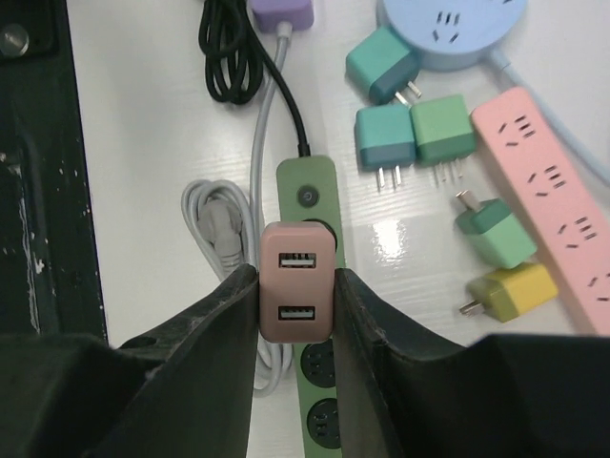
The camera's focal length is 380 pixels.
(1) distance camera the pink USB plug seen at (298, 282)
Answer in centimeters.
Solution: 12.3 cm
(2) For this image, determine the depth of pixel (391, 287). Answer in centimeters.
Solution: 30.2 cm
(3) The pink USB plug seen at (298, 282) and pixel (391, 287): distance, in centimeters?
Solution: 19.5 cm
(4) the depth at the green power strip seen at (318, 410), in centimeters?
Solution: 27.6 cm
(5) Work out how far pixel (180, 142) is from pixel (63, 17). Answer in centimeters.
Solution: 16.6 cm
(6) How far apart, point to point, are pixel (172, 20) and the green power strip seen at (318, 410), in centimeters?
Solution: 35.0 cm
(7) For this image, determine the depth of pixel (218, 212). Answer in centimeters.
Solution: 28.0 cm
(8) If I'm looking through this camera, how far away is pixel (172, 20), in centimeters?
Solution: 33.3 cm
